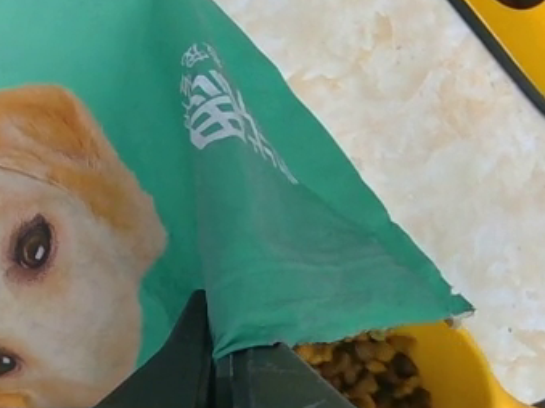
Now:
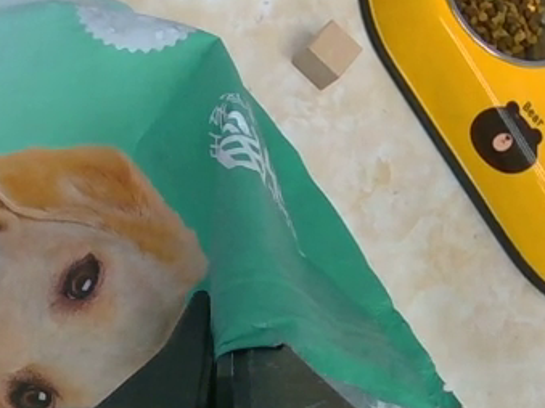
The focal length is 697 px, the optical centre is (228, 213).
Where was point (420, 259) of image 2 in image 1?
[432, 116]
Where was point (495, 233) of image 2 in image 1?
[515, 78]
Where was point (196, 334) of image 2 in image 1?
on the gripper
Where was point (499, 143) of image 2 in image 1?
out of view
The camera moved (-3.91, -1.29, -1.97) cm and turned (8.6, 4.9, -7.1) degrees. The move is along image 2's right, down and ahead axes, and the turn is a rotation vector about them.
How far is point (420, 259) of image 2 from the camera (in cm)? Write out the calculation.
Match in image 1: (432, 116)
Lens distortion: small
With the camera's turn undone = (432, 116) rotated by (-8.6, -4.9, 7.1) degrees = (371, 244)
Disparity in x = 371 - 420 = -49 px
Pixels from centre = 371 - 228 = 143 px
Depth = (focal length × move right - pixels from centre × move ahead) / disparity = (697 × (-3.91) - 143 × (-1.97)) / (-49) = (-2725.27 - (-281.71)) / (-49) = -2443.56 / (-49) = 49.9 cm
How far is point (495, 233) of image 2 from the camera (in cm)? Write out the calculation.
Match in image 1: (515, 78)
Lens distortion: small
With the camera's turn undone = (515, 78) rotated by (-8.6, -4.9, 7.1) degrees = (452, 218)
Disparity in x = 452 - 495 = -43 px
Pixels from centre = 452 - 228 = 224 px
Depth = (focal length × move right - pixels from centre × move ahead) / disparity = (697 × (-3.91) - 224 × (-1.97)) / (-43) = (-2725.27 - (-441.28)) / (-43) = -2283.99 / (-43) = 53.1 cm
